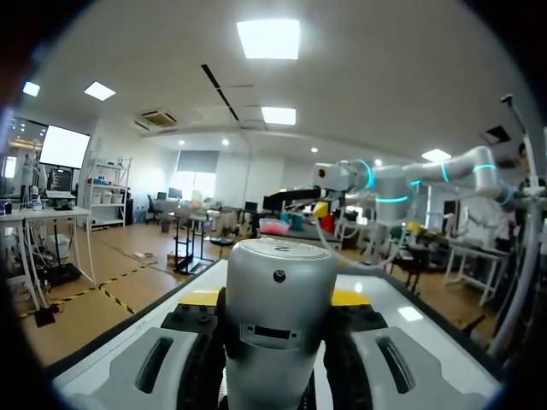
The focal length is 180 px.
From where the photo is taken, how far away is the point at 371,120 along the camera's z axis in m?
2.529

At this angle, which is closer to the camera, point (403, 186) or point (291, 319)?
point (291, 319)

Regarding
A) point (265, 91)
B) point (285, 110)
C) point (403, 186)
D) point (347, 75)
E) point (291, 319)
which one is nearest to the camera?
point (291, 319)

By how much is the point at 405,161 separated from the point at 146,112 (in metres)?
6.089

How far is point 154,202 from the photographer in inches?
181.89

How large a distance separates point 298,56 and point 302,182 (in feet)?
12.292

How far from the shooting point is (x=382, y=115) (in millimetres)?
2256

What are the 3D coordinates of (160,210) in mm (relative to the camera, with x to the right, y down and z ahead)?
(-3542, -22, 4644)

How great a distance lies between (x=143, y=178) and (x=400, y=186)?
18.908 ft

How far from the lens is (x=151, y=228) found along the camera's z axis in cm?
383.5

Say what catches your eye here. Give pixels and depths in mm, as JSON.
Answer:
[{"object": "probe", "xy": [278, 299], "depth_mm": 67}]

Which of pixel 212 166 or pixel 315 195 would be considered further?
pixel 212 166

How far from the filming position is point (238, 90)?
223.0 centimetres

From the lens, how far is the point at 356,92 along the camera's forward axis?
6.242 ft

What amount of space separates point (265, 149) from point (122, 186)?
13.156 ft

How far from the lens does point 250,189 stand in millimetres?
5007

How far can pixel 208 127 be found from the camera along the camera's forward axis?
369.5 cm

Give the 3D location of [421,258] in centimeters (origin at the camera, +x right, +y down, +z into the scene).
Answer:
(194.9, 63.9, 181.8)
